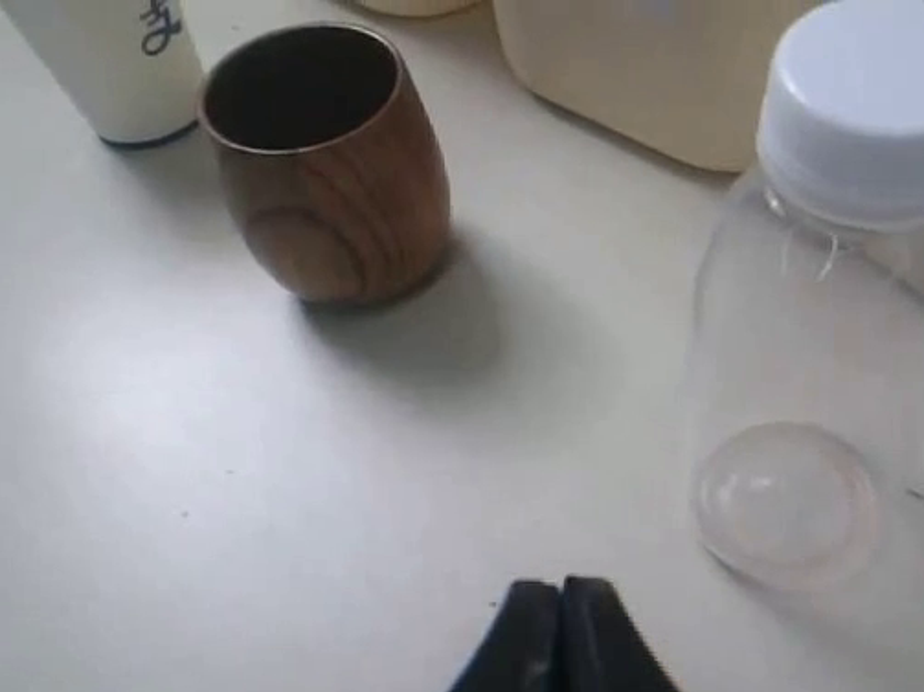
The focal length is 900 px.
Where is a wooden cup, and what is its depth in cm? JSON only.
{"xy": [309, 111], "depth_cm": 32.4}
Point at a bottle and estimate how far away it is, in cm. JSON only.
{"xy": [840, 285], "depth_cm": 17.1}
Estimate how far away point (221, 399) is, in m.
0.32
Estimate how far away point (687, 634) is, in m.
0.25
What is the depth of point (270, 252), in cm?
29.9
